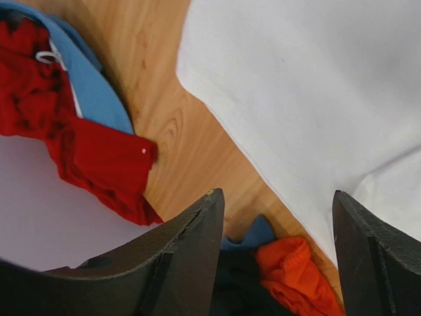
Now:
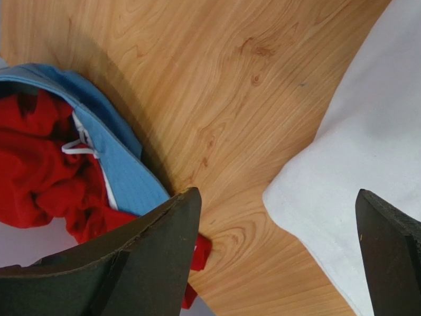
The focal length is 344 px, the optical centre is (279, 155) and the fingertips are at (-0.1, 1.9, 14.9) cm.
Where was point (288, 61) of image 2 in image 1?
out of view
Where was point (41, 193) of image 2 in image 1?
[22, 100]
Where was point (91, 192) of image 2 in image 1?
[62, 104]
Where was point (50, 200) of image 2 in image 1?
[29, 108]
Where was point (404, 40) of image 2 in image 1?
out of view
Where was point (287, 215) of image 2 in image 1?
[191, 78]
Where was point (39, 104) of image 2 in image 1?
[22, 26]
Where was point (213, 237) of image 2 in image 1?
[157, 138]
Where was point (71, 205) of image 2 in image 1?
[46, 115]
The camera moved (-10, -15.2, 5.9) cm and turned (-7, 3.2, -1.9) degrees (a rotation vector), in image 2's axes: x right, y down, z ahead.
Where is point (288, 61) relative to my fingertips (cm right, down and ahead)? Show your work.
Match in image 1: out of view, so can't triangulate
Depth by eye ≈ 20.1 cm
Right of the camera = (x - centre x) * depth / focal length = (288 - 279) * 20.1 / 344 = 0.5 cm
Down from the camera = (y - centre y) * depth / focal length = (61 - 155) * 20.1 / 344 = -5.5 cm
Offset = (right, down, depth) - fingertips = (0.5, -5.5, 20.1) - (-0.1, 1.9, 14.9) = (0.6, -7.4, 5.2) cm
If I closed now, would that point be between the fingertips? no
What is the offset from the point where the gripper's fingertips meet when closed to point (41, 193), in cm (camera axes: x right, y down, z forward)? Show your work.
Match in image 1: (22, 100)
Lens distortion: small
Corrected for the turn = (22, 100) rotated by (7, -3.2, 1.9) degrees = (-15, 43)
Shift in y = 43 - 193 = -150 px
Pixels from centre = 43 - 155 = -112 px
Depth = (focal length * move down - pixels from centre * move ahead) / shift = (344 * (-15.2) - (-112) * 5.9) / (-150) = (-5228.8 - (-660.8)) / (-150) = -4568 / (-150) = 30.5 cm
Right of the camera ≈ -21.4 cm
Down from the camera ≈ 3.4 cm
Offset = (right, down, depth) - fingertips = (-21.4, 3.4, 30.5) - (-0.1, 1.9, 14.9) = (-21.3, 1.5, 15.6) cm
If I closed now, would that point be between the fingertips? no
